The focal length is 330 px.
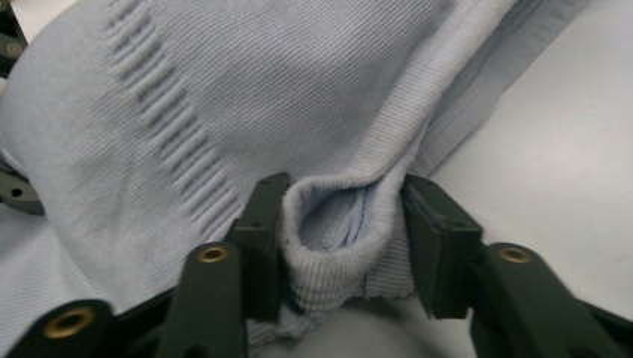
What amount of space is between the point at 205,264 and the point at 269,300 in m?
0.02

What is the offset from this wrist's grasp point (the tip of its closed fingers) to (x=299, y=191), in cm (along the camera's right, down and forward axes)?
(-1.3, -0.3, -2.2)

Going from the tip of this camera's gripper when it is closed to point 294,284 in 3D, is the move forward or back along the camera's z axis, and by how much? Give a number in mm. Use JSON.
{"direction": "back", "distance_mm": 34}

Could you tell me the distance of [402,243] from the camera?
0.297ft

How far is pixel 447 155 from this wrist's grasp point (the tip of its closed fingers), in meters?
0.04

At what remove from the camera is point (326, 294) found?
0.263 feet

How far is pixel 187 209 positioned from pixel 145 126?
0.03 metres

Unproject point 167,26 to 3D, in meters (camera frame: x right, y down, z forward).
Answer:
(-0.044, -0.046, 0.096)

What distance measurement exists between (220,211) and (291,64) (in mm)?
52

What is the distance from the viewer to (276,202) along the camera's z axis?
3.29 inches

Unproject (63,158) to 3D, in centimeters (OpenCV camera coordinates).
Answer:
(-7.9, -0.6, 10.1)

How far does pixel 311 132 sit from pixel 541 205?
8.2 centimetres

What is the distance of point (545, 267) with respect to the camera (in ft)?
0.20

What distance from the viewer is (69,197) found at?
10.1 cm

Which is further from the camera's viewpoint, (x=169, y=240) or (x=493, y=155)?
(x=493, y=155)

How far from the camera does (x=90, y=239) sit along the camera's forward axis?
0.10 meters

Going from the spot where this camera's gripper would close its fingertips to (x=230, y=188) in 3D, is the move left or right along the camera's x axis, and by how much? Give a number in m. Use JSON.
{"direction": "left", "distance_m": 0.037}

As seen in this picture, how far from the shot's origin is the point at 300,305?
0.08 meters

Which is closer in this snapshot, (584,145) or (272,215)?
(272,215)

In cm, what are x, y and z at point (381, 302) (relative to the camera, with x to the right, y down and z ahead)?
(1.9, 3.5, 9.2)

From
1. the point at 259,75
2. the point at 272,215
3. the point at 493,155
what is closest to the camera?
the point at 272,215

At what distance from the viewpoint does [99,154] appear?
0.10m

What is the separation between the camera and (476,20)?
9.8cm

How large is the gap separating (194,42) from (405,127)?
0.07 m

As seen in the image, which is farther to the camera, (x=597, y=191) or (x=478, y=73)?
(x=478, y=73)

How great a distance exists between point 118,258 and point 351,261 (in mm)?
72

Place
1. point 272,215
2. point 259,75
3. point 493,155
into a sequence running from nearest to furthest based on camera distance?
point 272,215 → point 259,75 → point 493,155
